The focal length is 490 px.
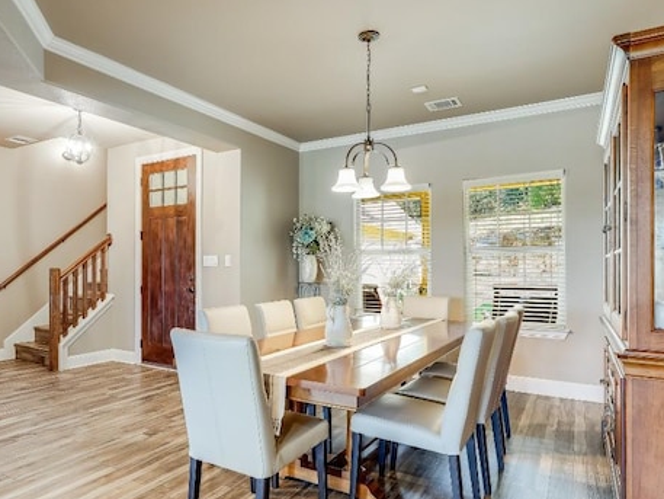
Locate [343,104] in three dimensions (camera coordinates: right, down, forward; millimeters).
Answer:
(92, -1334, 4620)

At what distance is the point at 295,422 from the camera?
7.45 feet

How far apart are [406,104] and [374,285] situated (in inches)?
79.1

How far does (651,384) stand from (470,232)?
314cm

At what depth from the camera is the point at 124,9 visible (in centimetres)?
284

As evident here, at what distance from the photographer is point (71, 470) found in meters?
2.71

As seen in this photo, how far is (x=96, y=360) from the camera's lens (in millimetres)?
5671

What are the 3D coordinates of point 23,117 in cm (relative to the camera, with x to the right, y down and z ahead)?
(-310, -133, 471)

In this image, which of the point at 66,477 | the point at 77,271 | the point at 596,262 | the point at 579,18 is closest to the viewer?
the point at 66,477

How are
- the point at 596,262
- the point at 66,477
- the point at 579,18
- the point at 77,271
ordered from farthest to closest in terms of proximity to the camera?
1. the point at 77,271
2. the point at 596,262
3. the point at 579,18
4. the point at 66,477

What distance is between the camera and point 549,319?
15.6ft

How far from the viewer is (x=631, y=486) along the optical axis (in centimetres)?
210

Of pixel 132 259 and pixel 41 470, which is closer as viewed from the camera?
pixel 41 470

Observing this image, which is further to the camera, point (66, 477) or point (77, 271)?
point (77, 271)

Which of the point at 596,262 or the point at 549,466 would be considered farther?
the point at 596,262

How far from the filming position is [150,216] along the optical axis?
5.74 m

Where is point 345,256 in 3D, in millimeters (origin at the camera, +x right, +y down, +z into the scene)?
(135, 89, 5672)

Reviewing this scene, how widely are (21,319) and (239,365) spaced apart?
5.65m

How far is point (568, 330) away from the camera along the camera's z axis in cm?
464

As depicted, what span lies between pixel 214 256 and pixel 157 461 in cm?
265

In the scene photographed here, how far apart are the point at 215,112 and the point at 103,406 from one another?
2849 millimetres

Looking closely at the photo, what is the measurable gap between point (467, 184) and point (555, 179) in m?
0.78

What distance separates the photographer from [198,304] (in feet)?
17.3
